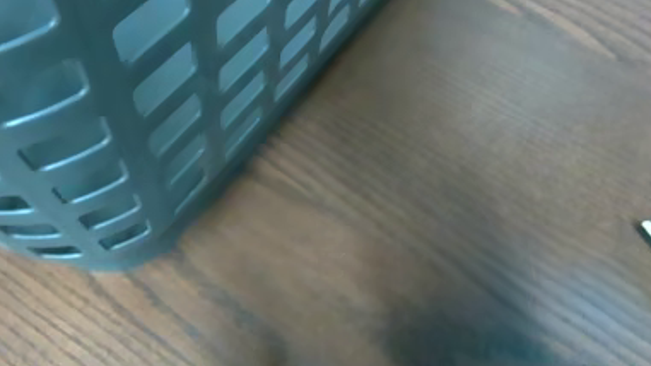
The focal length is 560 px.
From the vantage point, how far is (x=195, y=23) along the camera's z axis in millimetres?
151

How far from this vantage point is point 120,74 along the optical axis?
0.442ft

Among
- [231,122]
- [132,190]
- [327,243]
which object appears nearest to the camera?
[132,190]

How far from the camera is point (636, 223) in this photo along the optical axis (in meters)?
0.28

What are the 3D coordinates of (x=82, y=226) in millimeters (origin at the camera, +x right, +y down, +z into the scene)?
(-84, 15, 188)

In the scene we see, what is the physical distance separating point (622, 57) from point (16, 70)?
328 mm

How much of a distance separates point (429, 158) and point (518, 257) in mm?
66

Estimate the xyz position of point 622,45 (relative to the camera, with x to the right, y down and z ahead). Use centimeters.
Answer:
(17.7, -8.2, 33.8)

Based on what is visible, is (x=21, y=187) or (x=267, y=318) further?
(x=267, y=318)

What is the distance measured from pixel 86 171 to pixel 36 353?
0.388 ft

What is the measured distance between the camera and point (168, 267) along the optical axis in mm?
252

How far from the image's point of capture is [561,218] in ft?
0.91

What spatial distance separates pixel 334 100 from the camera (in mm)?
305

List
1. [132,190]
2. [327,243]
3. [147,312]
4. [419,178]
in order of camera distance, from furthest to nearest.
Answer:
[419,178]
[327,243]
[147,312]
[132,190]

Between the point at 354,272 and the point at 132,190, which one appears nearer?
the point at 132,190

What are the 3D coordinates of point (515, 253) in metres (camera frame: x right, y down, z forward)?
(0.090, 0.034, 0.264)

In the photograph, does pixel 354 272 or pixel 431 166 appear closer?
pixel 354 272

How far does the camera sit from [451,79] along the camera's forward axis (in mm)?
317

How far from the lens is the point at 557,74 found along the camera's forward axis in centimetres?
32.3

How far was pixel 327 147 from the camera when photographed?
0.949 ft

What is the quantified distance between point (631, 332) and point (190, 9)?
0.753ft

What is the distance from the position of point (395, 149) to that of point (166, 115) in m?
0.15

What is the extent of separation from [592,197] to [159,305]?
0.22 meters
